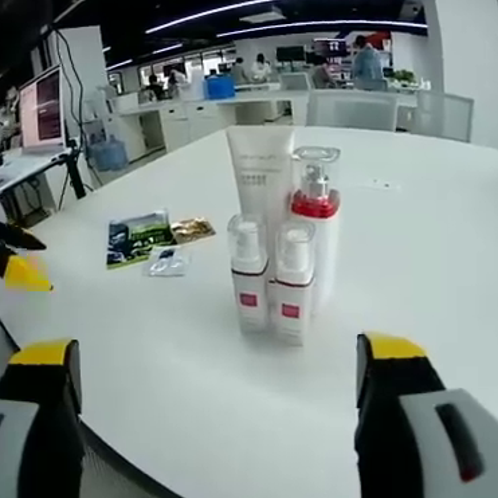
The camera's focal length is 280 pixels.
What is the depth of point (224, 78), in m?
2.843
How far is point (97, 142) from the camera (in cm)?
353.5
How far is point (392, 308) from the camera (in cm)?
25.0
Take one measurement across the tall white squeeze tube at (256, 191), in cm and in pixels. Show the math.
Real size ~ 4.7 cm
Endpoints: (238, 191), (290, 191)
Size in pixels = 290 - 238 = 52 px
